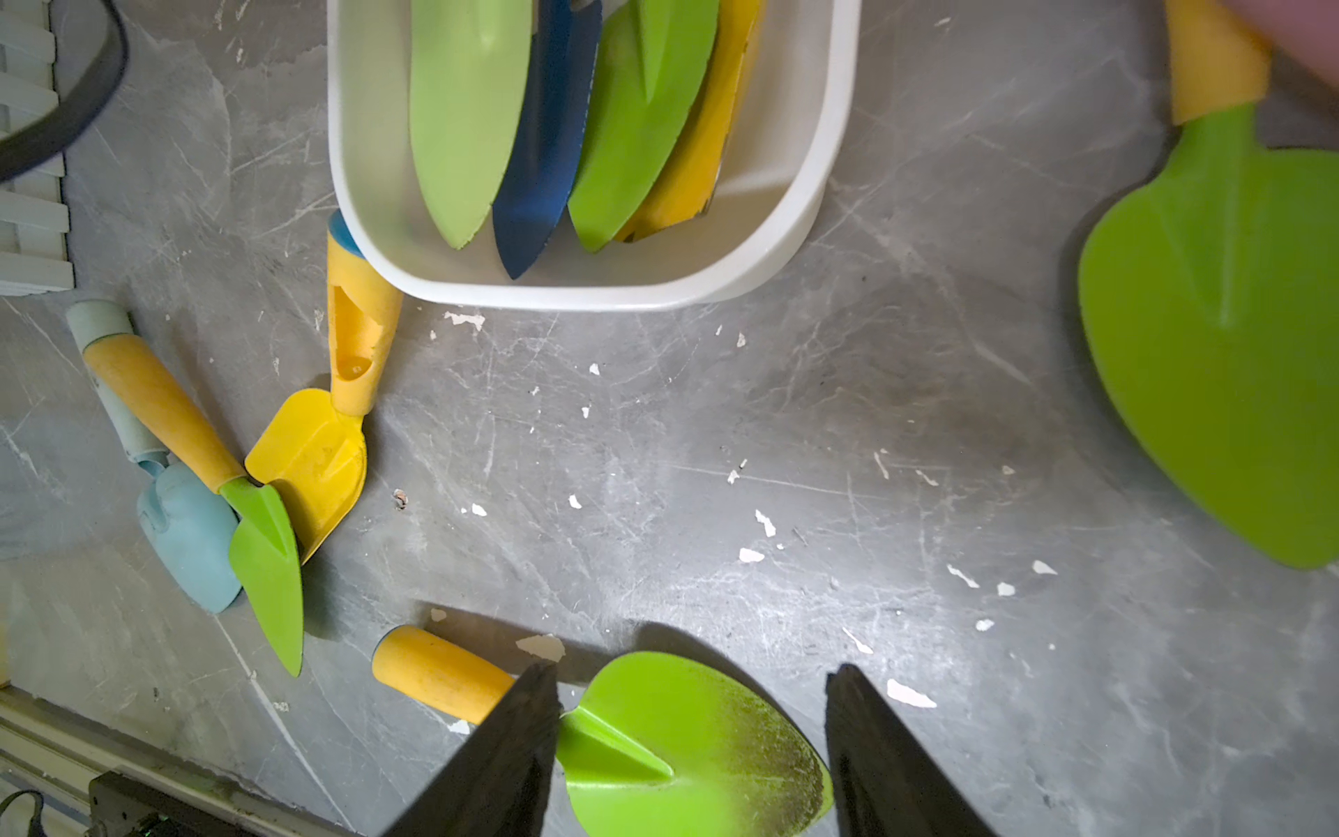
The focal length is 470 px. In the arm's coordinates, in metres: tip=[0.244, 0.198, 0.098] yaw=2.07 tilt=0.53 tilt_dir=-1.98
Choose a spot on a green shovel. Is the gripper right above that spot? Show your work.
Green shovel: pixel (689, 747)
Spot straight below the gripper: (761, 548)
Gap right in the image ~ -0.023 m
Gap up in the image ~ -0.069 m
Image right, in the arm's axes = (cos(yaw), sin(yaw)) = (cos(2.07), sin(2.07)) = (-0.479, 0.878)
Image up, in the arm's axes = (-sin(yaw), cos(yaw)) = (-0.878, -0.479)
Move = gap right * image right + gap up * image up = -0.023 * (-0.479, 0.878) + (-0.069) * (-0.878, -0.479) = (0.072, 0.013) m
Target = tip + move = (0.244, 0.198) + (0.072, 0.013) = (0.316, 0.211) m
Length of the move = sqrt(0.072**2 + 0.013**2) = 0.073 m
Lined up (within 0.02 m)? 0.073 >= 0.02, so no
